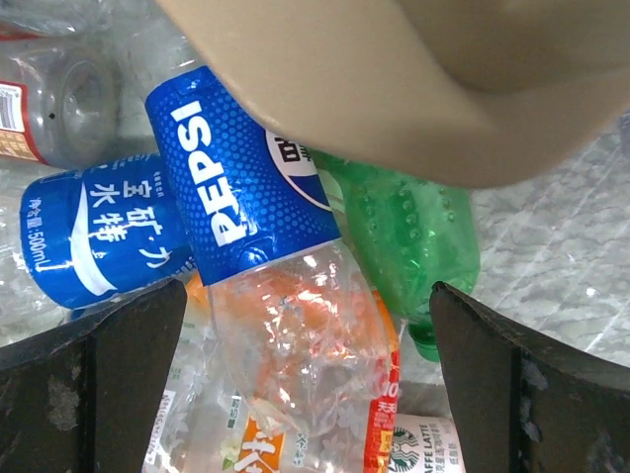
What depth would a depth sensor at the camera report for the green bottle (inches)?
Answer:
7.6 inches
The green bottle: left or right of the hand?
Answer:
right
